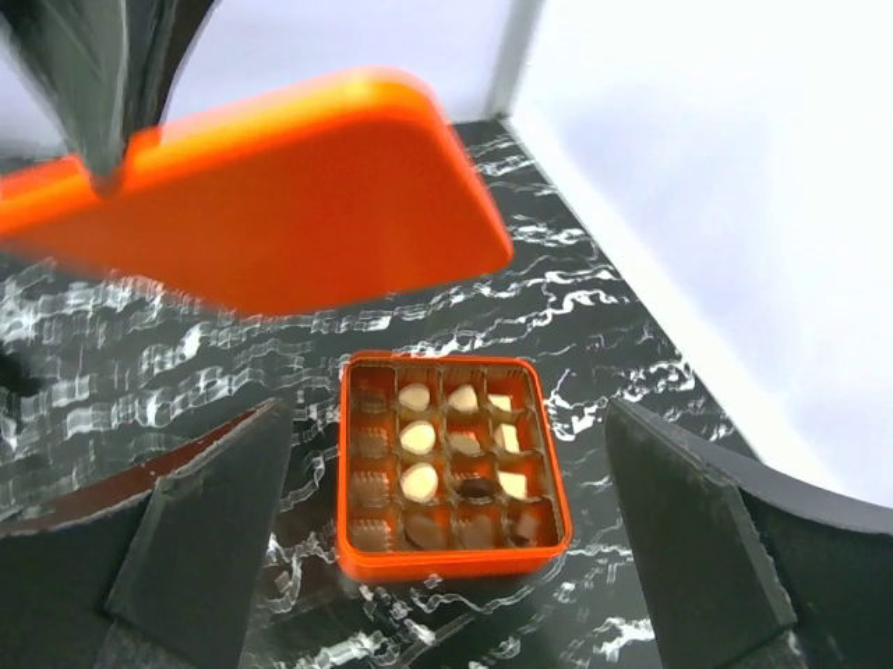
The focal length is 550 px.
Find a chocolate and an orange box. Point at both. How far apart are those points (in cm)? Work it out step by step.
Chocolate: at (423, 533), depth ≈ 45.3 cm
Orange box: at (456, 528), depth ≈ 45.3 cm
Offset across the image ≈ 2.8 cm
Depth offset = 45.3 - 45.3 = 0.0 cm
Straight-line distance = √(offset across the image² + depth offset²) = √(2.8² + 0.0²) = 2.8 cm
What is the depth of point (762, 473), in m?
0.09
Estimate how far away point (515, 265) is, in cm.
69.5
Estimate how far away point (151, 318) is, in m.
0.54
